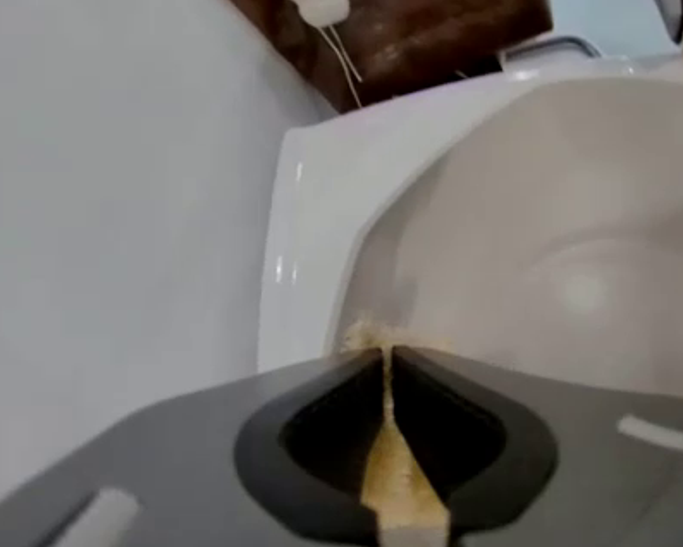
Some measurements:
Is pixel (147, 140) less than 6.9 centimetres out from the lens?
no
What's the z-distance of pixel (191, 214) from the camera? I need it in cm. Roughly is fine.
18 centimetres
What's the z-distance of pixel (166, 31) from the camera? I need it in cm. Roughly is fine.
13 centimetres
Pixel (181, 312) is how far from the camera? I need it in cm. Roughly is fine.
17 centimetres
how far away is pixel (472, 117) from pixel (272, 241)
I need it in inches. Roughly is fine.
8 inches
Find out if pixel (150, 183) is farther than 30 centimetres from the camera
no
